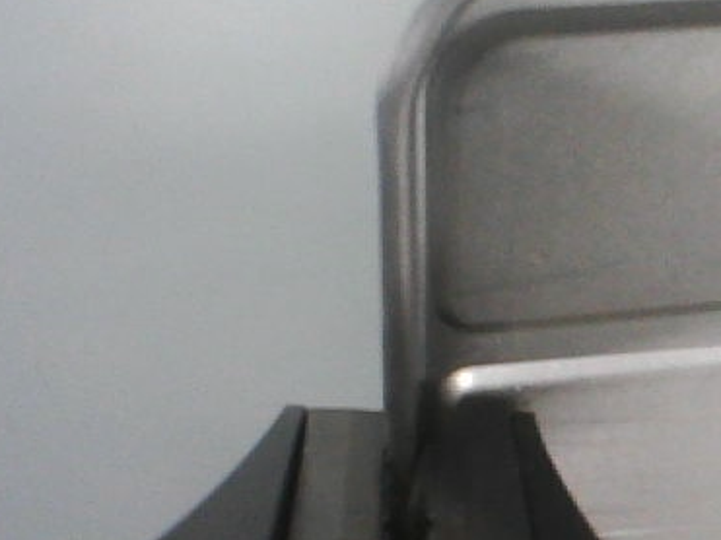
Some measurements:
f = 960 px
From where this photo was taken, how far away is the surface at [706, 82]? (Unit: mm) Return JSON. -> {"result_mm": 135}
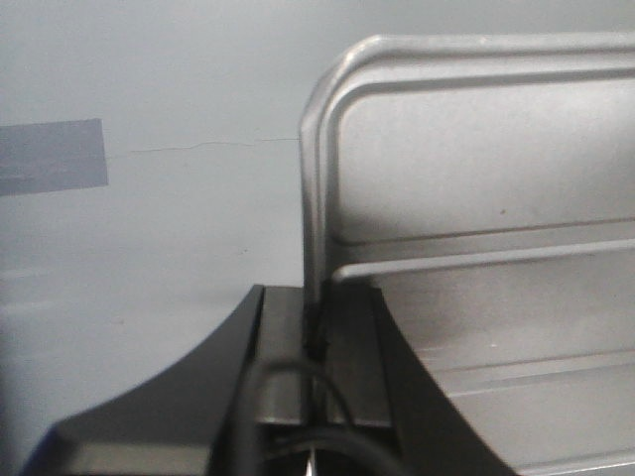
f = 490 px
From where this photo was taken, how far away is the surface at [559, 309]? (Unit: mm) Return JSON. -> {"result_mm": 149}
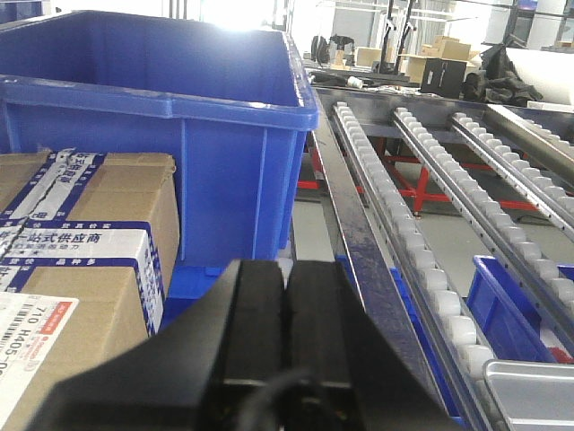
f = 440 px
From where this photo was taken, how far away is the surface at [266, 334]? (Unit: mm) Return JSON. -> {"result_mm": 90}
